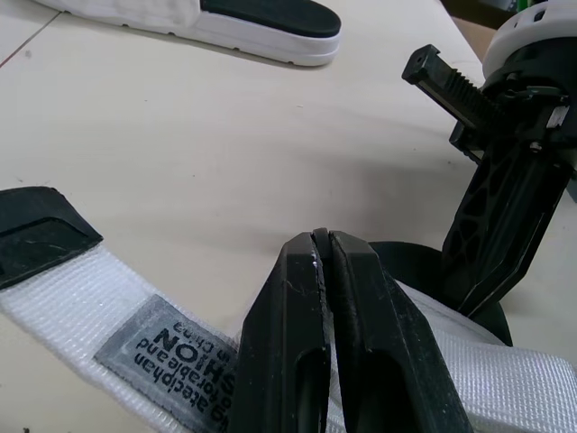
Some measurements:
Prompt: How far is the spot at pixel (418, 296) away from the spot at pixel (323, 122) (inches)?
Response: 5.8

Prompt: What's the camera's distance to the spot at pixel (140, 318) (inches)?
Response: 3.0

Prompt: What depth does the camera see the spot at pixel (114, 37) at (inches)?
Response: 10.4

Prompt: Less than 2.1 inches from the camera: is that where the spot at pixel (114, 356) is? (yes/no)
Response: no

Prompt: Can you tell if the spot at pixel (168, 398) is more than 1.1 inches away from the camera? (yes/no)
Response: yes

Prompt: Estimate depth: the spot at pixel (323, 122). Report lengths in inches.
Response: 10.0

